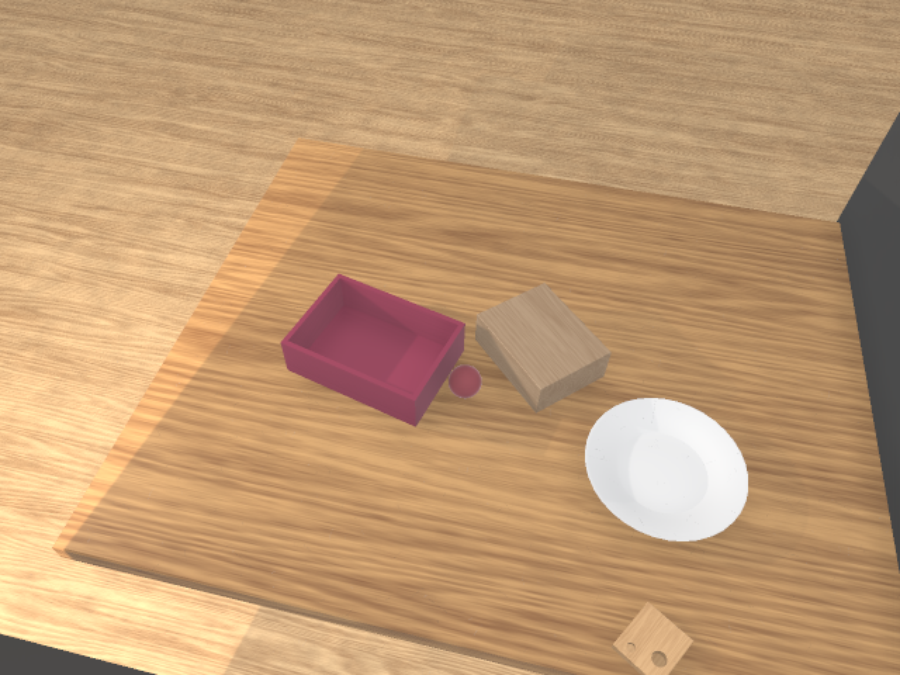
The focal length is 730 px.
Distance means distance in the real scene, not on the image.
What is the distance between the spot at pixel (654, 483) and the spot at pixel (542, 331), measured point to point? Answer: 9.2 inches
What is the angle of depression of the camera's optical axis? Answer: 51°
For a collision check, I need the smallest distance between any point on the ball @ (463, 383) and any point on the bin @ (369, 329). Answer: 0.3 inches
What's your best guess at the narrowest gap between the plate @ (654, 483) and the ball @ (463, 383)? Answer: 5.8 inches
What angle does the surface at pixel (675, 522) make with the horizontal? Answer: 24°
